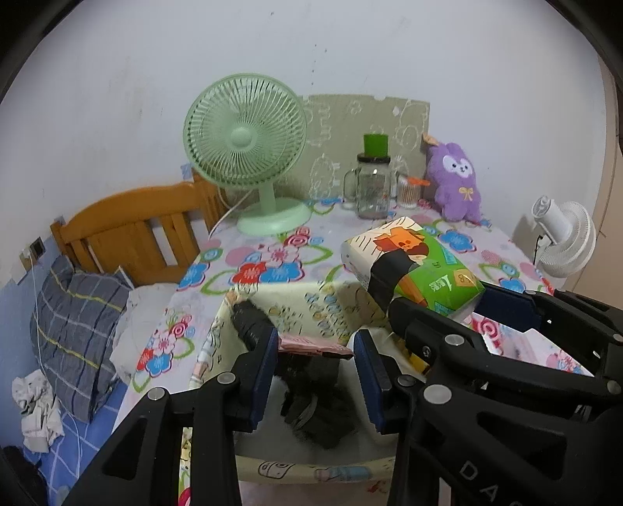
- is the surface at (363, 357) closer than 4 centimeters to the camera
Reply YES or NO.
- NO
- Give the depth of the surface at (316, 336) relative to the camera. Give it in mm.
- It's 234 millimeters away.
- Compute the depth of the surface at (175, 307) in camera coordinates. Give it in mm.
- About 333 millimeters from the camera.
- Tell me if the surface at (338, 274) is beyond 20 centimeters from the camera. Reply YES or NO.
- YES
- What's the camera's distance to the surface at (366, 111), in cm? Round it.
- That's 49 centimeters.
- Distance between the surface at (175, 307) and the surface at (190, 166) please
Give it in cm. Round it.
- It's about 43 centimeters.
